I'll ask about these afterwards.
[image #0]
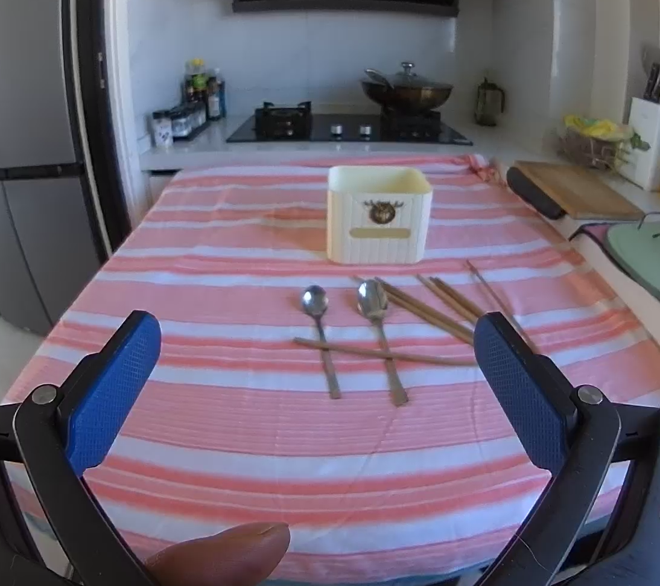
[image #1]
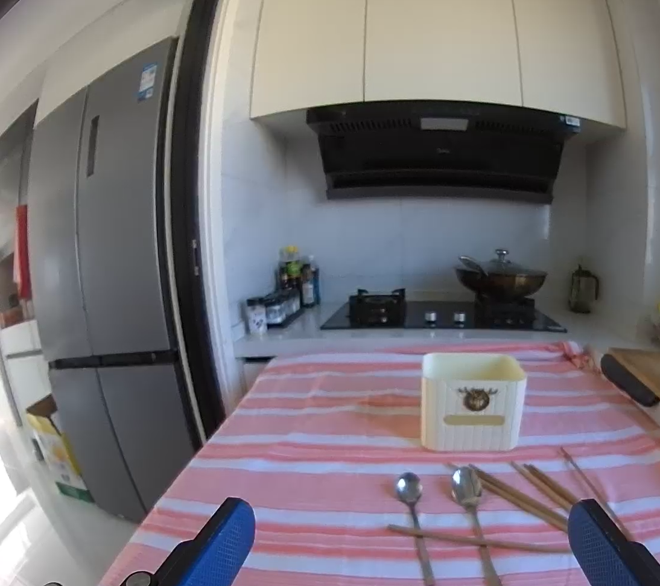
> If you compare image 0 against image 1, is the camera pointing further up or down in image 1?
up
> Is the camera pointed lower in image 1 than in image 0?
no
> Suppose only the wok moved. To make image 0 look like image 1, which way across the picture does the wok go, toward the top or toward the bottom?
toward the bottom
